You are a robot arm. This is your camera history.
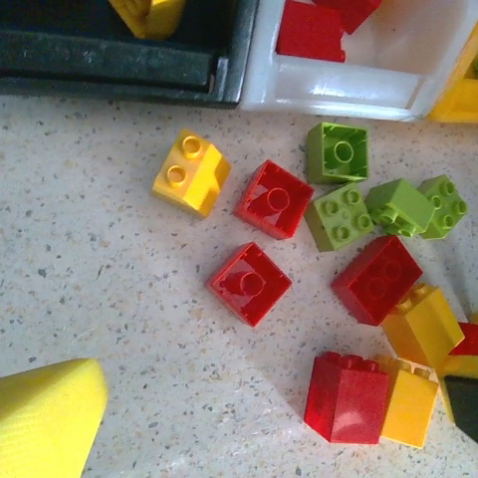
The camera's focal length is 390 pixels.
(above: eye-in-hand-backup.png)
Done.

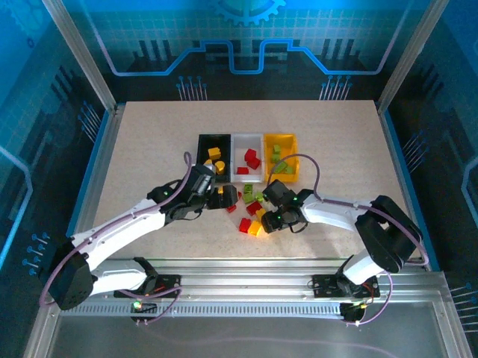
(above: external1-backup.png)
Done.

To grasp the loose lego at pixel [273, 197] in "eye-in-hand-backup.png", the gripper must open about 1.4 inches.
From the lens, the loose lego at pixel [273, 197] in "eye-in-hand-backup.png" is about 8.3 inches away.
